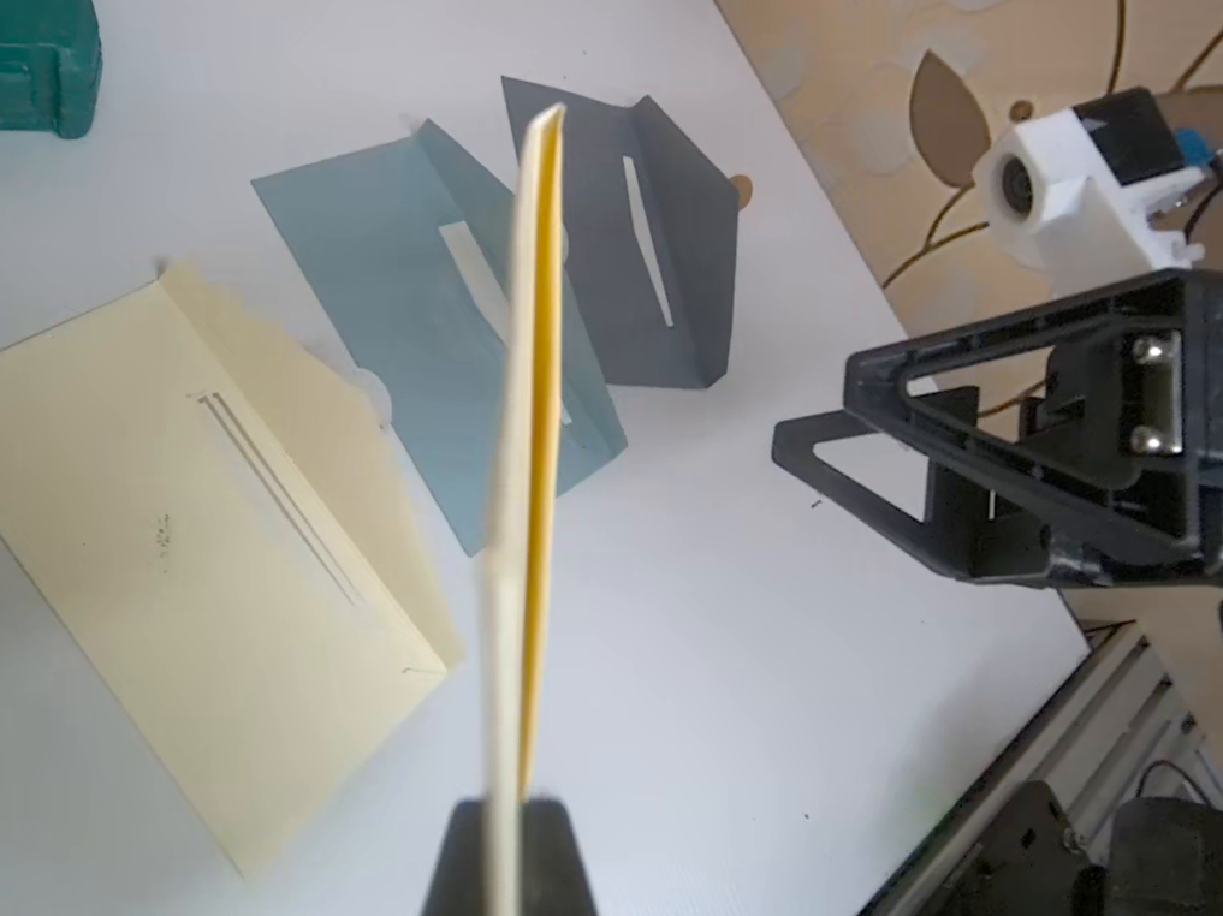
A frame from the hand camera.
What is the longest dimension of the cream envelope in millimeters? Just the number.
217

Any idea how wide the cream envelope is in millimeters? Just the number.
151

